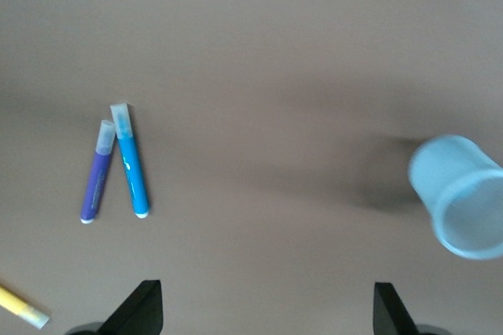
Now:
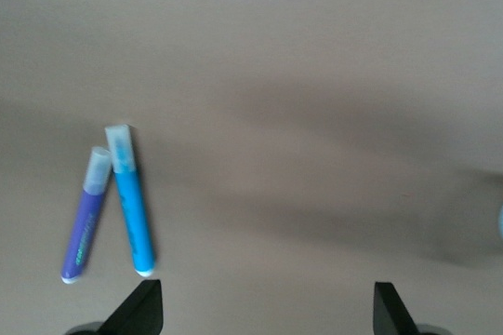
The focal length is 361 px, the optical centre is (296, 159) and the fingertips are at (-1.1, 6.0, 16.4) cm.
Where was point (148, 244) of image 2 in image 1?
[143, 193]
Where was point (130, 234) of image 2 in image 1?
[130, 185]
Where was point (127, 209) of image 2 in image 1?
[128, 166]
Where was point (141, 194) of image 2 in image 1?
[138, 155]
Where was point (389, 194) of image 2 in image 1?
[323, 154]
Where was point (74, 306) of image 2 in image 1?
[90, 240]
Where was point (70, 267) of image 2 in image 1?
[86, 211]
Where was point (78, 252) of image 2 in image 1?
[92, 199]
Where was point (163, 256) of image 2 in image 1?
[155, 203]
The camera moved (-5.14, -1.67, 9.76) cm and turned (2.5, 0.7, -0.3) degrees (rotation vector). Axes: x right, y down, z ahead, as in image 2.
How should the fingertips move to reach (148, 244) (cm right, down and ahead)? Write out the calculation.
Match in image 1: (143, 193)
Lens distortion: small
Without the rotation = (143, 193) rotated by (-2.5, -0.7, 0.3) degrees = (137, 208)
Disparity in y = 208 - 244 = -36 px
Pixels from centre = 208 - 159 = 49 px
Depth = (focal length * move down - pixels from centre * move ahead) / disparity = (361 * (-1.67) - 49 * 9.76) / (-36) = (-602.87 - 478.24) / (-36) = -1081.11 / (-36) = 30.0 cm
Right of the camera = (x - centre x) * depth / focal length = (148 - 296) * 30.0 / 361 = -12.3 cm
Down from the camera = (y - centre y) * depth / focal length = (244 - 159) * 30.0 / 361 = 7.1 cm
From the fingertips = (right, down, depth) - fingertips = (-12.3, 7.1, 30.0) - (-1.1, 6.0, 16.4) = (-11.2, 1.1, 13.6) cm
Would closing now pinch that exact spot? no
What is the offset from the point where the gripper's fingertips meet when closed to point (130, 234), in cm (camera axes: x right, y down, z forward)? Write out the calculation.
Match in image 1: (130, 185)
Lens distortion: small
Without the rotation = (130, 185) rotated by (-2.5, -0.7, 0.3) degrees = (124, 200)
Disparity in y = 200 - 234 = -34 px
Pixels from centre = 200 - 159 = 41 px
Depth = (focal length * move down - pixels from centre * move ahead) / disparity = (361 * (-1.67) - 41 * 9.76) / (-34) = (-602.87 - 400.16) / (-34) = -1003.03 / (-34) = 29.5 cm
Right of the camera = (x - centre x) * depth / focal length = (130 - 296) * 29.5 / 361 = -13.6 cm
Down from the camera = (y - centre y) * depth / focal length = (234 - 159) * 29.5 / 361 = 6.1 cm
From the fingertips = (right, down, depth) - fingertips = (-13.6, 6.1, 29.5) - (-1.1, 6.0, 16.4) = (-12.5, 0.1, 13.1) cm
Would closing now pinch that exact spot? no
